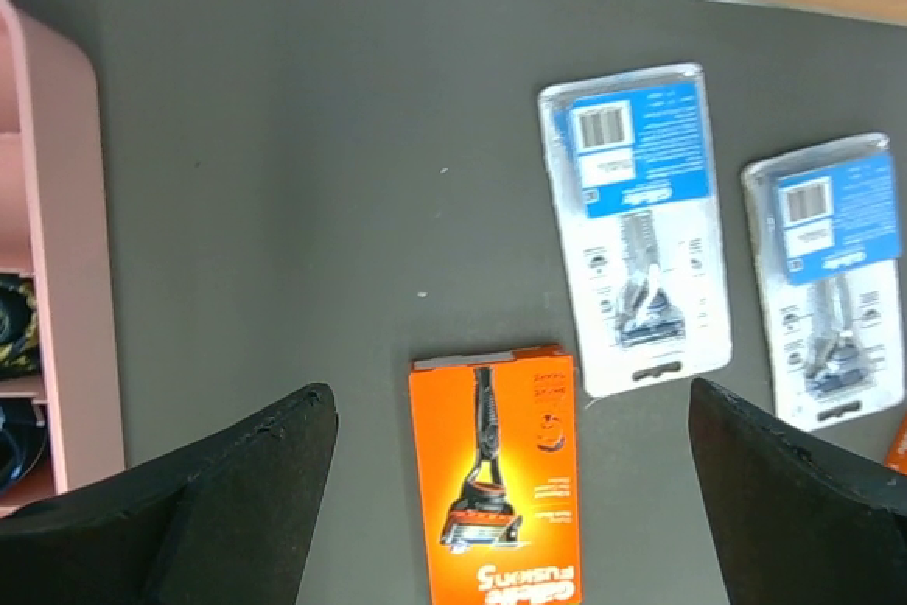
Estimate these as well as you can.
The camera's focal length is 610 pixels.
The approach depth from the fingertips to the box at x=495, y=445 is about 10.2 centimetres.
The sideways correction needed to align the end effector with the box at x=495, y=445 is 0.8 centimetres to the left.
